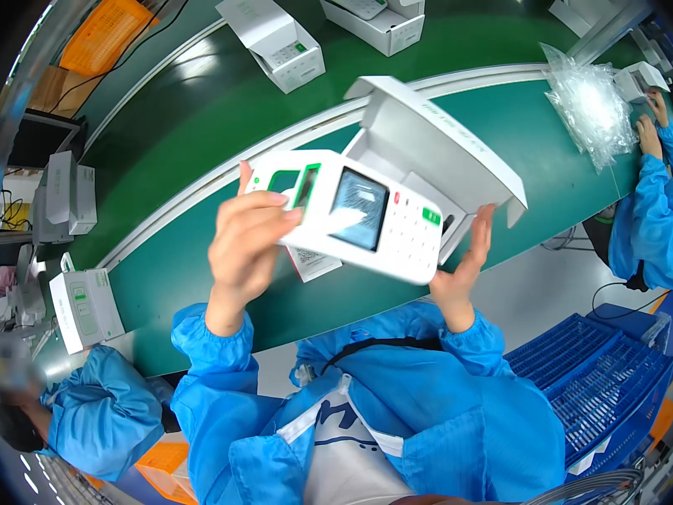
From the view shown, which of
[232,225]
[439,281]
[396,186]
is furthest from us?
[439,281]

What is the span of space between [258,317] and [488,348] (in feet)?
1.202

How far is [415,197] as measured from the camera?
21.2 centimetres

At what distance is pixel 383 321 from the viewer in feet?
1.479

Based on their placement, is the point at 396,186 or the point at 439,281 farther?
the point at 439,281

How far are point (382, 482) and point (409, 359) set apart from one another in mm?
158

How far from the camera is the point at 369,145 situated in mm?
368

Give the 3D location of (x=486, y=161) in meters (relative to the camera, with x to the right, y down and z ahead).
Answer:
(0.127, -0.078, 0.184)

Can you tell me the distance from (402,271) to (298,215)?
0.090 m

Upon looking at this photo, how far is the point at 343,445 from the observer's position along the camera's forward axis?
187mm

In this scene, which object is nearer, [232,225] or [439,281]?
[232,225]

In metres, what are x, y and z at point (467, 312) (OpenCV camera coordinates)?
(0.190, 0.085, 0.334)

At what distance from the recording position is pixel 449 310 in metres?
0.337

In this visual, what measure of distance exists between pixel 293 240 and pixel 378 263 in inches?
2.54

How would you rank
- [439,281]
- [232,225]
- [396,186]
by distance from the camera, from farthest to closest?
[439,281], [396,186], [232,225]

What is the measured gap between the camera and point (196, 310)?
11.84 inches

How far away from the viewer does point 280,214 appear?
0.173m

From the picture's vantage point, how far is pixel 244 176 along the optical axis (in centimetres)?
20.0

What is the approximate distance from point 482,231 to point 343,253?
0.157m

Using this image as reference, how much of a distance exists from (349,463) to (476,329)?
0.262 meters

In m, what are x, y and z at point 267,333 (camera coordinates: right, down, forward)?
(-0.118, 0.137, 0.416)

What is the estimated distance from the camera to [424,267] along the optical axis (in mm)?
206
